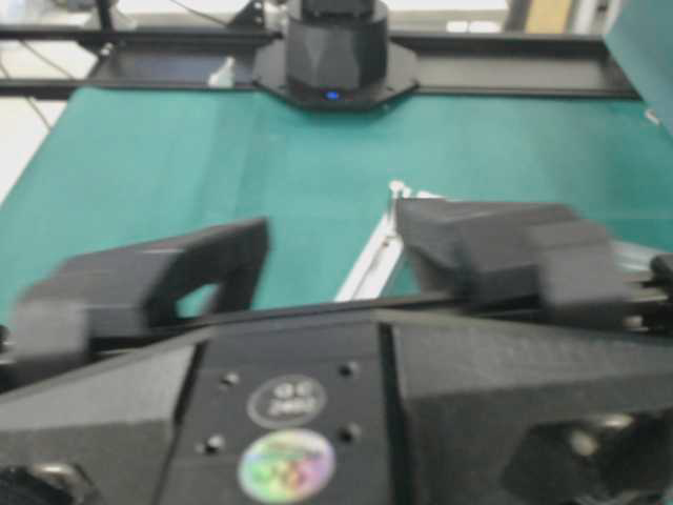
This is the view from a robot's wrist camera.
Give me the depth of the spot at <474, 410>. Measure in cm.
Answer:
8.9 cm
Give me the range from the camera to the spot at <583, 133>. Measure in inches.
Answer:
25.6 in
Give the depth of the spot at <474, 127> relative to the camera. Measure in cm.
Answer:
65.2 cm
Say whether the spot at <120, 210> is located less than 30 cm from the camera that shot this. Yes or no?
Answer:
no
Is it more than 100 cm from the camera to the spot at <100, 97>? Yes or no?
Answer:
no
